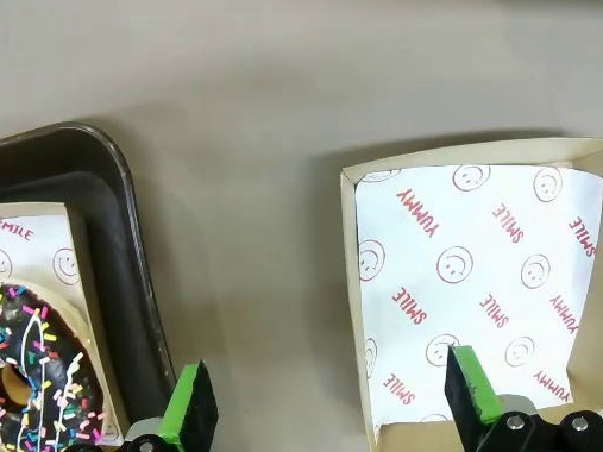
Operator: how far away is the spot at column 181, row 202 from the camera in this shot
A) 18.5 centimeters
B) 9.9 centimeters
Robot: A
Operator: The empty shallow cardboard box at pixel column 481, row 284 closer than the spot at column 89, row 312?
A) Yes
B) No
Robot: B
Operator: Is the spot at column 217, row 399 more distant from the camera than 50 centimeters?
A) Yes
B) No
Robot: B
Operator: Checking: how far is the spot at column 57, row 120 from my camera right now?
A) 17.9 centimeters
B) 12.6 centimeters
Robot: A
Operator: depth from camera for the spot at column 96, row 88
A) 10.3 centimeters
B) 6.0 centimeters
C) 17.7 centimeters
Robot: C
Operator: what depth is the spot at column 334, row 102 at
A) 17.9 centimeters
B) 38.5 centimeters
Robot: A
Operator: Estimate depth: the spot at column 551, row 96.
A) 17.8 centimeters
B) 9.0 centimeters
Robot: A
